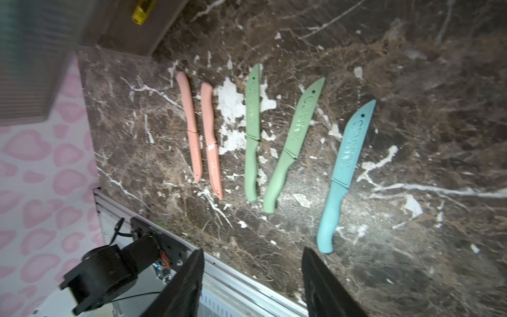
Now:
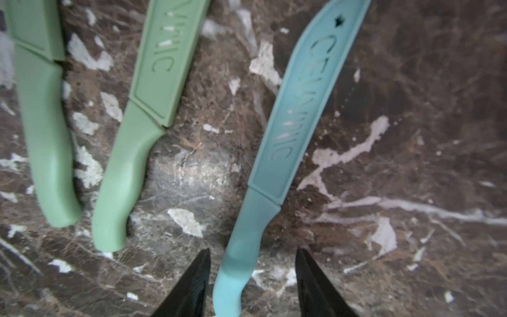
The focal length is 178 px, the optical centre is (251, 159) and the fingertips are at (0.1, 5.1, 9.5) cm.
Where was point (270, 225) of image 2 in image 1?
[344, 200]
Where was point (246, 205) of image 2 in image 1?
[331, 189]
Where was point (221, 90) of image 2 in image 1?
[317, 142]
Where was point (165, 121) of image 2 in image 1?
[296, 156]
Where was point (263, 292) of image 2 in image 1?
[345, 241]
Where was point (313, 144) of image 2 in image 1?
[361, 160]
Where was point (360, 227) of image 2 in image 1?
[396, 200]
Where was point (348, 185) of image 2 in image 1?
[383, 178]
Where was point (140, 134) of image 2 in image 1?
[286, 162]
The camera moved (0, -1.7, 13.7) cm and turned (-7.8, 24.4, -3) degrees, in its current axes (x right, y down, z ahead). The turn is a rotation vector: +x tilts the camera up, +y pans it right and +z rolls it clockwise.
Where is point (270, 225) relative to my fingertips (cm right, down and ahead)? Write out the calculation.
Same point in image 1: (344, 200)
Lens distortion: small
Without the rotation = (344, 200) rotated by (7.8, -24.4, 3) degrees = (259, 174)
Disparity in y = 174 - 225 = -51 px
Pixels from centre = 174 - 159 = 15 px
Depth = (focal length * move down - pixels from centre * move ahead) / disparity = (178 * (-1.7) - 15 * 13.7) / (-51) = (-302.6 - 205.5) / (-51) = -508.1 / (-51) = 10.0 cm
Right of the camera: about 1.1 cm
Down from the camera: about 3.5 cm
From the fingertips = (right, down, depth) - fingertips = (1.1, 3.5, 10.0) - (0.1, 5.1, 9.5) = (1.0, -1.6, 0.5) cm
Between the fingers? maybe
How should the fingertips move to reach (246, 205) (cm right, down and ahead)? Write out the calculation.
Same point in image 1: (331, 189)
Lens distortion: small
Without the rotation = (331, 189) rotated by (7.8, -24.4, 3) degrees = (249, 164)
Disparity in y = 164 - 205 = -41 px
Pixels from centre = 164 - 159 = 5 px
Depth = (focal length * move down - pixels from centre * move ahead) / disparity = (178 * (-1.7) - 5 * 13.7) / (-41) = (-302.6 - 68.5) / (-41) = -371.1 / (-41) = 9.1 cm
Right of the camera: about -0.3 cm
Down from the camera: about 2.2 cm
From the fingertips = (right, down, depth) - fingertips = (-0.3, 2.2, 9.1) - (0.1, 5.1, 9.5) = (-0.4, -2.9, -0.4) cm
Between the fingers? no
